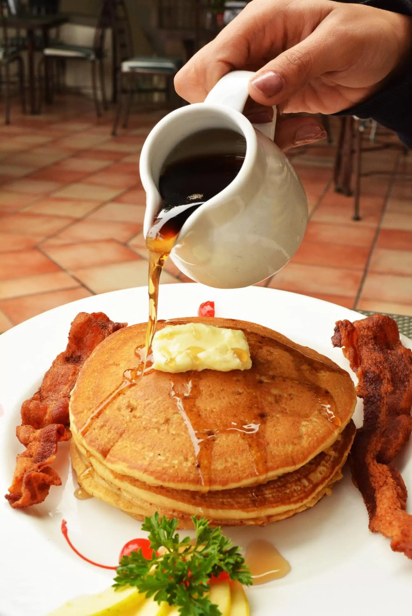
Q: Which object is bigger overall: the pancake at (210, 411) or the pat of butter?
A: The pancake
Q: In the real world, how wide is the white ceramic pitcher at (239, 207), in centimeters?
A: Around 7.9 cm
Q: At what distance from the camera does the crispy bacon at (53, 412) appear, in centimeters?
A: Around 40.7 cm
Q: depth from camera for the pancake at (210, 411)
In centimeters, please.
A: Around 37.9 cm
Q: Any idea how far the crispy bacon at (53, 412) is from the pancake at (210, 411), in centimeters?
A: Around 7.6 cm
